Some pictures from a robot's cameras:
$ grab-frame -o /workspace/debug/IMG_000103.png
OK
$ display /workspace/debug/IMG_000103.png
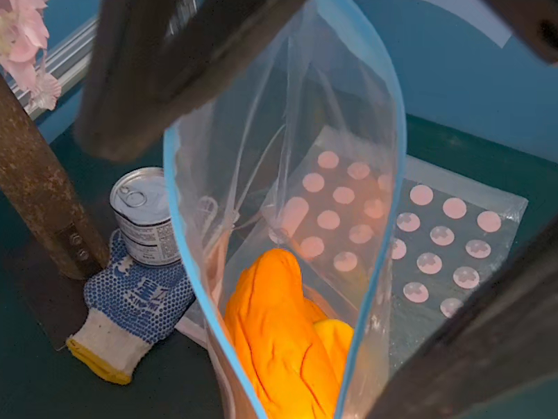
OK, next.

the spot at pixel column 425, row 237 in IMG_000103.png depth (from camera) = 501 millimeters.
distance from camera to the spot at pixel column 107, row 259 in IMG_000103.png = 477 millimeters.
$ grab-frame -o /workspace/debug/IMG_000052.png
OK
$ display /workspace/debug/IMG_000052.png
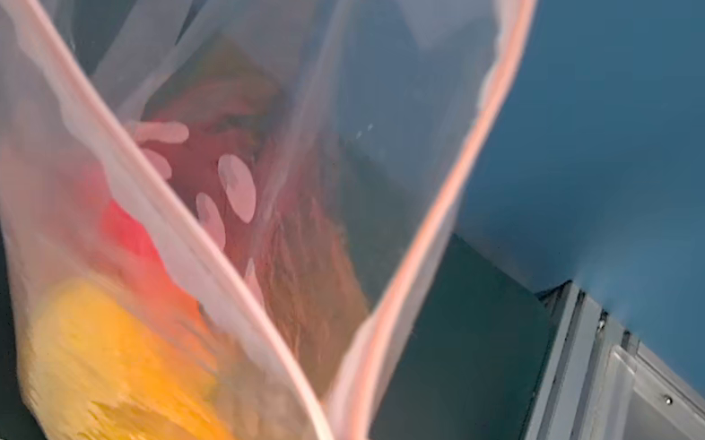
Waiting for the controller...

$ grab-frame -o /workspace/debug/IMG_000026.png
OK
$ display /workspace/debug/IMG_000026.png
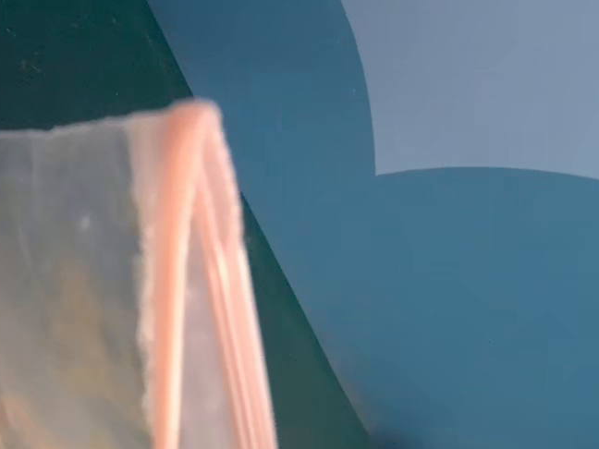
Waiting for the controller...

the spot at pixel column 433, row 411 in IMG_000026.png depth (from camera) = 549 millimeters.
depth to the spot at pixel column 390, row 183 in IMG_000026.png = 493 millimeters.
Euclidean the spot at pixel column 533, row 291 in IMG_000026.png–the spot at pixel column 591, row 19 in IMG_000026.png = 160 millimeters.
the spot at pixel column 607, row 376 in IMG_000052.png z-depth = 585 millimeters.
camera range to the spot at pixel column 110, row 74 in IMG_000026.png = 423 millimeters.
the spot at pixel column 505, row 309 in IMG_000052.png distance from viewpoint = 572 millimeters.
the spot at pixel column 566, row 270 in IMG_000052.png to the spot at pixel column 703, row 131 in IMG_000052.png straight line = 156 millimeters.
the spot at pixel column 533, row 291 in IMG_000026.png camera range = 489 millimeters.
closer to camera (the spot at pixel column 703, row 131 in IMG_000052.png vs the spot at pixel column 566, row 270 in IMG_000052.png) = The spot at pixel column 703, row 131 in IMG_000052.png.
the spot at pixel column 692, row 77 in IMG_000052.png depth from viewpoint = 505 millimeters.
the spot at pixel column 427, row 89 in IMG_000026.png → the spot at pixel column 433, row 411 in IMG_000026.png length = 244 millimeters.
